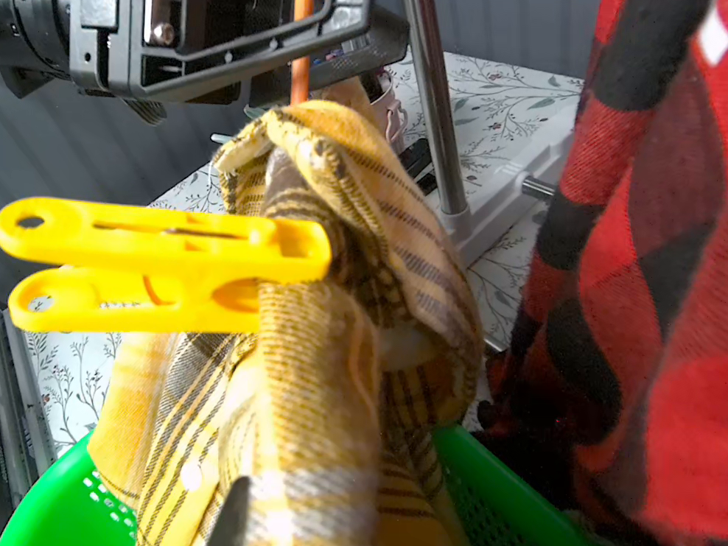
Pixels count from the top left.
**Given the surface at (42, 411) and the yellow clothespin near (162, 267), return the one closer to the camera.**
the yellow clothespin near (162, 267)

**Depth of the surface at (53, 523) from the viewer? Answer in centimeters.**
~32.1 cm

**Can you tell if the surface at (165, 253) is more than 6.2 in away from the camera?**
no

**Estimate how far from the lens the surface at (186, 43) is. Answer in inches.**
~6.1 in

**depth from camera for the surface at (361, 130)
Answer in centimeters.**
~11.3 cm

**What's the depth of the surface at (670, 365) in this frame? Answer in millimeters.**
~97 mm

